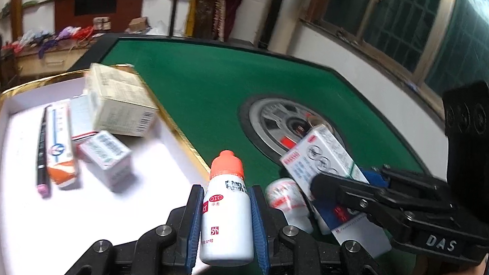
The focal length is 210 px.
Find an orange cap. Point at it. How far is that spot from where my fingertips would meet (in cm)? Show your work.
Where the fingertips would meet: at (224, 197), depth ≈ 13.1 cm
Orange cap: at (227, 166), depth ≈ 12.3 cm
Ahead = object depth − fingertip depth = 12.3 − 13.1 = -0.8 cm
Right of the fingertips ≈ 0.2 cm
Down from the fingertips ≈ -2.1 cm
Total distance = √(ahead² + right² + down²) = √((-0.8)² + 0.2² + (-2.1)²) = 2.3 cm
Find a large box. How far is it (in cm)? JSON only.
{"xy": [119, 104], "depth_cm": 20.0}
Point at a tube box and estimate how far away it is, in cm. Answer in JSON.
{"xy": [60, 144], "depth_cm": 17.8}
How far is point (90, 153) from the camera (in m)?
0.17
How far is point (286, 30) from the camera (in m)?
1.85
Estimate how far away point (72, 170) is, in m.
0.17
